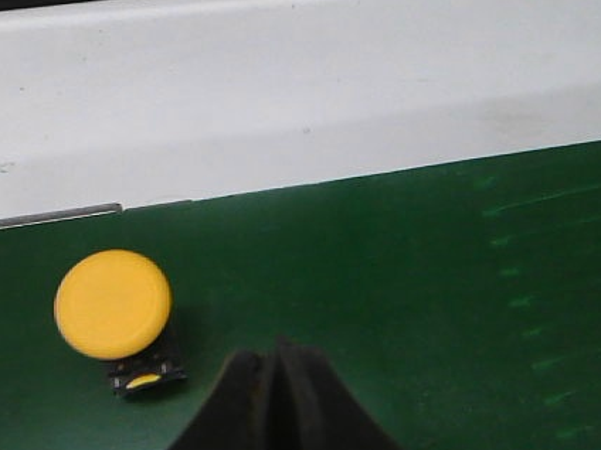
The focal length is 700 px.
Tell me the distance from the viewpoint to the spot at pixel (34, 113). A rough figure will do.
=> 42 cm
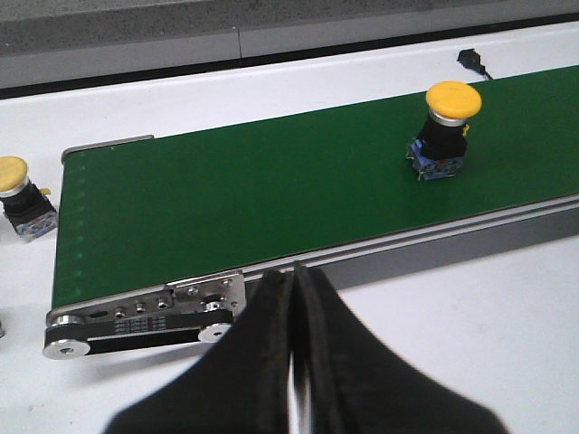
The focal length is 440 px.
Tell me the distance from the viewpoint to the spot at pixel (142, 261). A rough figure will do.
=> 32 cm
